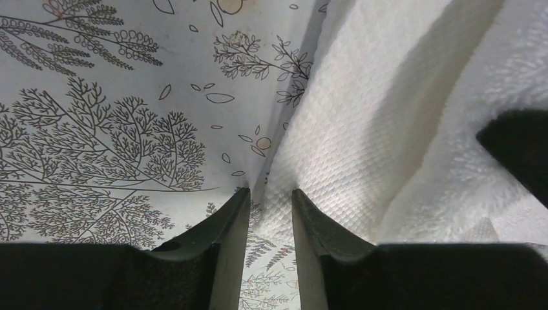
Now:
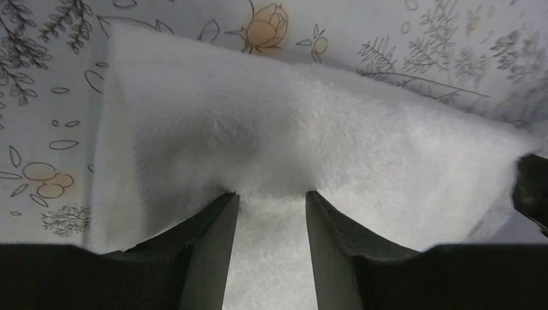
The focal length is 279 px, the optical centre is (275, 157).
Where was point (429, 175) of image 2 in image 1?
out of view
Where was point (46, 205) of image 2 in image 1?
[221, 25]
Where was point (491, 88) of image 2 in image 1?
out of view
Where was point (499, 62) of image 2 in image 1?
out of view
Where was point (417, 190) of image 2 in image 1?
out of view
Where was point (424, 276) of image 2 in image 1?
on the gripper
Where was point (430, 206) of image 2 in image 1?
out of view
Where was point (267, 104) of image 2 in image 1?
out of view
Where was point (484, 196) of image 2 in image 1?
out of view
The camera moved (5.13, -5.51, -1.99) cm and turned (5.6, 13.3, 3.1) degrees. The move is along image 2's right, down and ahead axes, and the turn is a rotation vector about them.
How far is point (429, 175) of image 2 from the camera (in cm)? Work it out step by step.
In image 1: out of view, so can't triangulate
Estimated depth ≈ 21.6 cm
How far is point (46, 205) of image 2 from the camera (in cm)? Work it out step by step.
In image 1: (221, 25)
Lens distortion: small
With the camera's turn undone = (221, 25) rotated by (-5.6, -13.3, -3.1) degrees = (146, 53)
Shift in y = 53 − 205 = -152 px
Pixels from centre = 53 − 157 = -104 px
Depth = (focal length × move down − pixels from centre × move ahead) ÷ shift = (279 × (-5.51) − (-104) × (-1.99)) ÷ (-152) = (-1537.29 − 206.96) ÷ (-152) = -1744.25 ÷ (-152) = 11.5 cm
